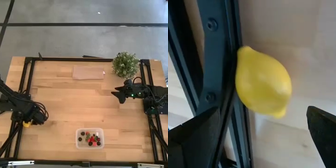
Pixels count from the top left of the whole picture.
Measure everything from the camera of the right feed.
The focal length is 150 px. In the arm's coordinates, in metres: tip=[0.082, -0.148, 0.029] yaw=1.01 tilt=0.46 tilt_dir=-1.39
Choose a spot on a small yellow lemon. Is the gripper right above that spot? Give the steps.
Small yellow lemon: at (263, 87)
Spot straight below the gripper: (260, 109)
Gap right in the image ≈ 0.000 m
Gap up in the image ≈ 0.017 m
Image right, in the arm's axes = (cos(yaw), sin(yaw)) = (cos(1.01), sin(1.01)) = (0.532, 0.847)
Image up, in the arm's axes = (-sin(yaw), cos(yaw)) = (-0.847, 0.532)
Move = gap right × image right + gap up × image up = 0.000 × (0.532, 0.847) + 0.017 × (-0.847, 0.532) = (-0.014, 0.009) m
New position = tip + move = (0.082, -0.148) + (-0.014, 0.009) = (0.068, -0.139) m
Length of the move = √((-0.014)² + 0.009²) = 0.017 m
Lined up (within 0.02 m)? 0.017 < 0.02, so yes
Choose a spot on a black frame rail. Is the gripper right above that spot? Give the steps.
Black frame rail: at (217, 70)
Spot straight below the gripper: (260, 109)
Gap right in the image ≈ -0.033 m
Gap up in the image ≈ 0.025 m
Image right, in the arm's axes = (cos(yaw), sin(yaw)) = (cos(1.01), sin(1.01)) = (0.532, 0.847)
Image up, in the arm's axes = (-sin(yaw), cos(yaw)) = (-0.847, 0.532)
Move = gap right × image right + gap up × image up = -0.033 × (0.532, 0.847) + 0.025 × (-0.847, 0.532) = (-0.039, -0.015) m
New position = tip + move = (0.082, -0.148) + (-0.039, -0.015) = (0.043, -0.163) m
Length of the move = √((-0.039)² + (-0.015)²) = 0.042 m
Lined up (within 0.02 m)? 0.042 ≥ 0.02, so no
